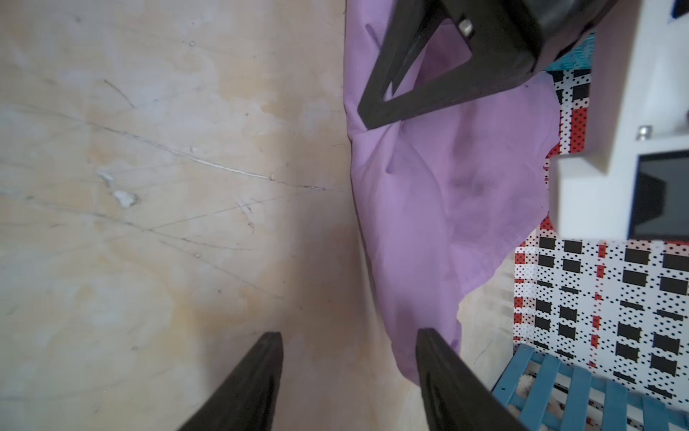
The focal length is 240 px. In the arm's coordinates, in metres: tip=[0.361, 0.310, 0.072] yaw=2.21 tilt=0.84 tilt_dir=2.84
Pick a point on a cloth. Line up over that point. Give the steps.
Cloth: pixel (450, 193)
Where the gripper would land: (279, 307)
Error right in the image ≈ 0.161 m
Error up in the image ≈ 0.067 m
Image right, in the arm's axes = (cos(yaw), sin(yaw)) = (cos(2.21), sin(2.21)) = (-0.597, 0.803)
Image up, in the arm's axes = (-sin(yaw), cos(yaw)) = (-0.803, -0.597)
Move = error right * image right + error up * image up = 0.161 * (-0.597, 0.803) + 0.067 * (-0.803, -0.597) = (-0.150, 0.089) m
New position = tip + move = (0.361, 0.310) + (-0.150, 0.089) = (0.211, 0.399) m
Distance to move = sqrt((-0.150)^2 + 0.089^2) = 0.174 m
Lined up to begin with (within 0.02 m)? 0.174 >= 0.02, so no
